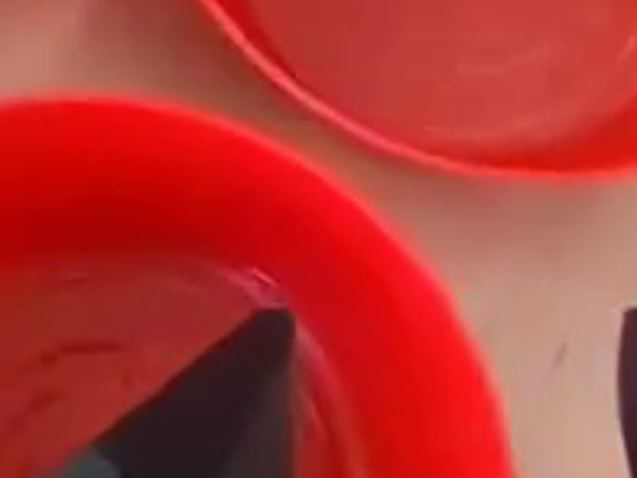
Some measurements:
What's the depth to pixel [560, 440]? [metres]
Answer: about 0.206 metres
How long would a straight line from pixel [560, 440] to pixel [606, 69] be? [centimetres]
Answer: about 7.5 centimetres
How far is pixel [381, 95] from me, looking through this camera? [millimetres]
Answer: about 210 millimetres
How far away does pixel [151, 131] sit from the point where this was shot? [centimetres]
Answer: about 16.5 centimetres
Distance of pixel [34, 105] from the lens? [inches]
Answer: about 6.2 inches
